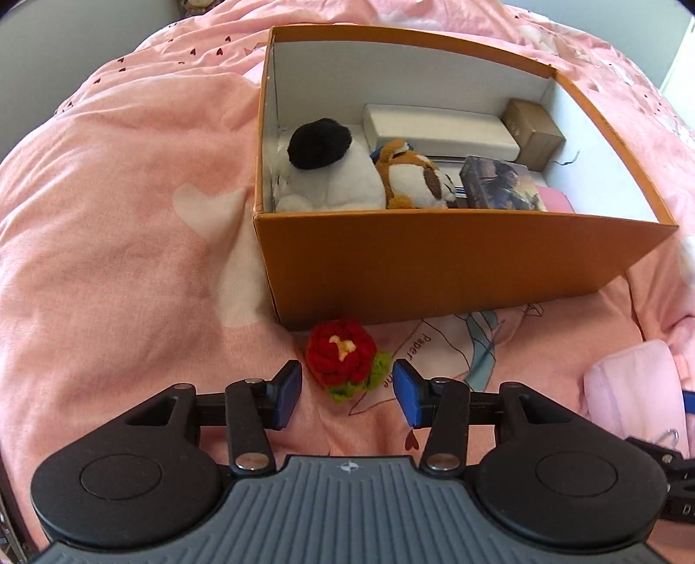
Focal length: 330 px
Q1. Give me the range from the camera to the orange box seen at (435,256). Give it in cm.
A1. 14.0

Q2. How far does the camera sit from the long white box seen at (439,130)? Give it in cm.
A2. 26.6

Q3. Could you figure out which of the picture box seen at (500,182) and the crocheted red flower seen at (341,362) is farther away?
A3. picture box

